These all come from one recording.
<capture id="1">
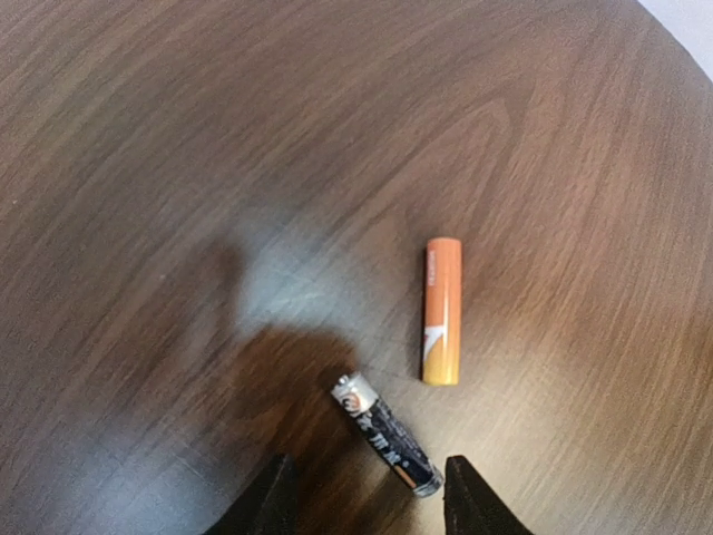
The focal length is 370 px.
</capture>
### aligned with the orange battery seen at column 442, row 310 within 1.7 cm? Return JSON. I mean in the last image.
{"estimate": false}

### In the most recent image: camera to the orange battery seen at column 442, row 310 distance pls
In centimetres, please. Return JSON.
{"estimate_cm": 10.4}

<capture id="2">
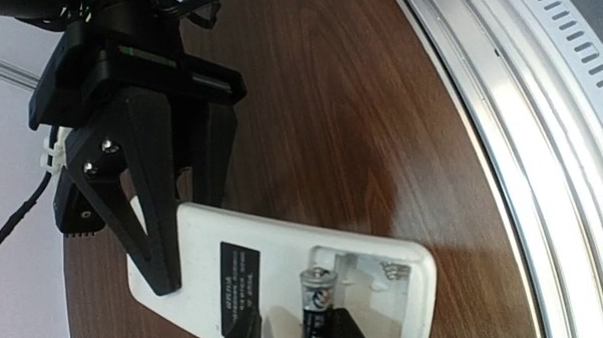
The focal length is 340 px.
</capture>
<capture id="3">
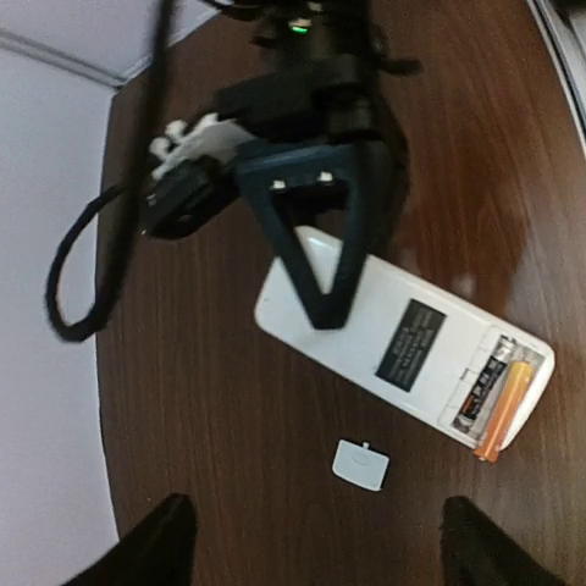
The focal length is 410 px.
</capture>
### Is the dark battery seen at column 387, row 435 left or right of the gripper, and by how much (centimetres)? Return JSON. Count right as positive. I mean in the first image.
{"right_cm": 0.5}

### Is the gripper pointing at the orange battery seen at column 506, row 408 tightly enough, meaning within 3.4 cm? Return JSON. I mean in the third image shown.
{"estimate": false}

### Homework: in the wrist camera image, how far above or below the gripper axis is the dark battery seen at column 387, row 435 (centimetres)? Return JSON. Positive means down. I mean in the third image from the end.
{"down_cm": -0.9}

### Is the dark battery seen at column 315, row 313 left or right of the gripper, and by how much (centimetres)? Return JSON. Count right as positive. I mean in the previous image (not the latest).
{"right_cm": 0.5}

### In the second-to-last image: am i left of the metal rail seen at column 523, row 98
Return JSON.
{"estimate": true}

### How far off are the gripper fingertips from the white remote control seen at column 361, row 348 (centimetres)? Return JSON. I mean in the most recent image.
{"estimate_cm": 9.0}

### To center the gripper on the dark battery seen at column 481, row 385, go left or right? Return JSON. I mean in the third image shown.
{"estimate": "right"}

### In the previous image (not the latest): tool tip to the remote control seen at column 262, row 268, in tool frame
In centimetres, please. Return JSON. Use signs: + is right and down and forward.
{"right_cm": -1.0, "down_cm": -1.2, "forward_cm": 1.2}

